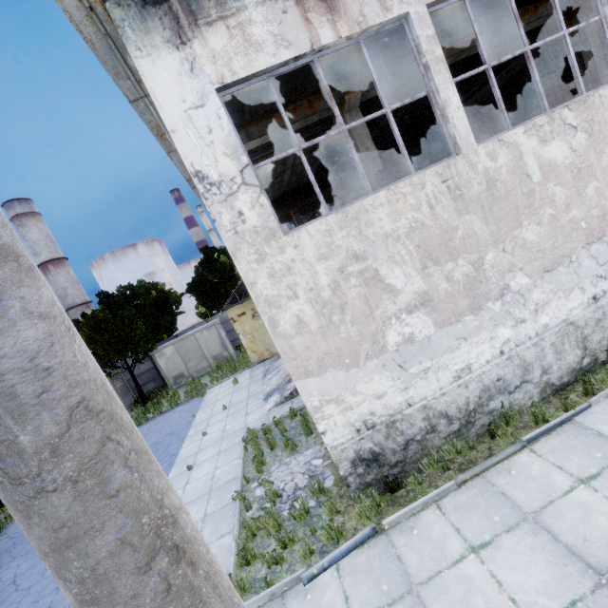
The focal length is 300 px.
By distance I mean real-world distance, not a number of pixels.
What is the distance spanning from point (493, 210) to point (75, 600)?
721 centimetres

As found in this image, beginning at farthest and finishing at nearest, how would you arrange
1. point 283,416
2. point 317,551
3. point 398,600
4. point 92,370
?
1. point 283,416
2. point 317,551
3. point 398,600
4. point 92,370

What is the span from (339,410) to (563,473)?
145 inches

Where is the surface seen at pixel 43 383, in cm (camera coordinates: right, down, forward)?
(-78, 24, 91)

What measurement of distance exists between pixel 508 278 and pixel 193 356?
22571mm

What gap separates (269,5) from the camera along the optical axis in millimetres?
5055

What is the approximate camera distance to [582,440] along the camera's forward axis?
5270 mm

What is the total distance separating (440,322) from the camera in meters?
5.95

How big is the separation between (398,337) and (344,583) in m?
4.09

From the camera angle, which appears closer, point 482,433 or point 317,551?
point 317,551

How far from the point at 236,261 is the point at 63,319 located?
4.33m

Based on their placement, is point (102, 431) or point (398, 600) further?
point (398, 600)

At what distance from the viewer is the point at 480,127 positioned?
2519cm

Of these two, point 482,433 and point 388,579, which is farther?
point 482,433

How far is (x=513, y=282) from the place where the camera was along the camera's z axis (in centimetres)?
612

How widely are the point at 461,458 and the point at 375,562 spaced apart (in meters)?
2.53

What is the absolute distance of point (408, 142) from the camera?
71.9 ft

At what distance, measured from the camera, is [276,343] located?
550 centimetres

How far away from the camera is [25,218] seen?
64.1 m

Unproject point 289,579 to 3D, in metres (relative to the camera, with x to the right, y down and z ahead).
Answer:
(-0.25, 4.65, 5.14)

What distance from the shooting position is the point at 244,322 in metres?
18.4

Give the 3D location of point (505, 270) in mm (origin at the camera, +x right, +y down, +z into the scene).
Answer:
(4034, -674, 6074)

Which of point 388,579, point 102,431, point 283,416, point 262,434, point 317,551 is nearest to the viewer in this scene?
point 102,431
